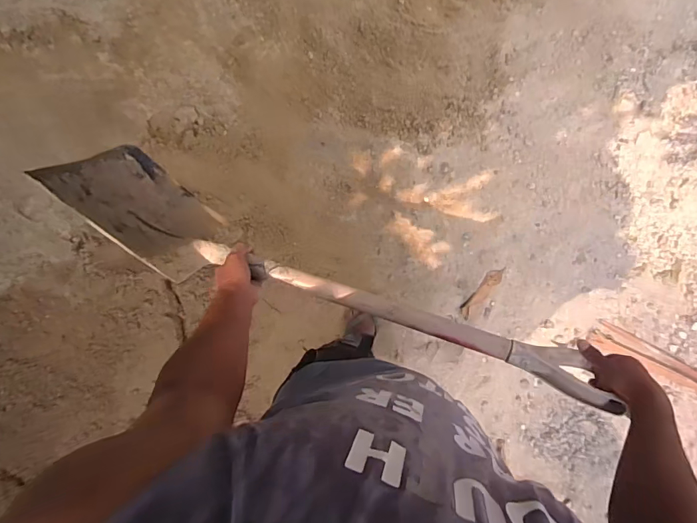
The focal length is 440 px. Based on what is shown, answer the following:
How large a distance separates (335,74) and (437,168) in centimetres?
48.3

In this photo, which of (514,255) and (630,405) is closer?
(630,405)

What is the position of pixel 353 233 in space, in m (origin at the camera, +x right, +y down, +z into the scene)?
(0.017, -0.099, 1.526)

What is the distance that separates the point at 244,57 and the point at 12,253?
943 millimetres

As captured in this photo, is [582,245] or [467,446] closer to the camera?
[467,446]

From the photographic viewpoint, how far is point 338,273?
4.961ft

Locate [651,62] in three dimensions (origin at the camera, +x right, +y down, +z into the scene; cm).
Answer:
(114.3, -75.1, 165.1)

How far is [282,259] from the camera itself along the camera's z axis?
147.0cm

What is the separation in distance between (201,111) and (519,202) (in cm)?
115.2

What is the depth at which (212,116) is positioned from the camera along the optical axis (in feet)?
4.866

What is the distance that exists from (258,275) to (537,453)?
1.246 meters

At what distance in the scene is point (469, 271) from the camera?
155.4 cm

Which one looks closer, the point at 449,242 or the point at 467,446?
the point at 467,446

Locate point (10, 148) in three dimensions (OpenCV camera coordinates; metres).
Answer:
(-0.995, -0.332, 1.290)

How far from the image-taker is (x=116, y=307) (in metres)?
1.317

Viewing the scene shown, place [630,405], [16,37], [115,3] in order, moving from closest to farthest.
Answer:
[630,405] < [16,37] < [115,3]

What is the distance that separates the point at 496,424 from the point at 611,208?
87.2cm

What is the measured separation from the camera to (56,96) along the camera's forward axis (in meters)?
1.354

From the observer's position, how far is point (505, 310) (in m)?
1.548

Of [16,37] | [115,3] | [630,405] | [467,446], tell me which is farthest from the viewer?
[115,3]

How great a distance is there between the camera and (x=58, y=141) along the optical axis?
132.5cm

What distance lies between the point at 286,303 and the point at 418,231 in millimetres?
521

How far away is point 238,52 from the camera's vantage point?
4.930ft
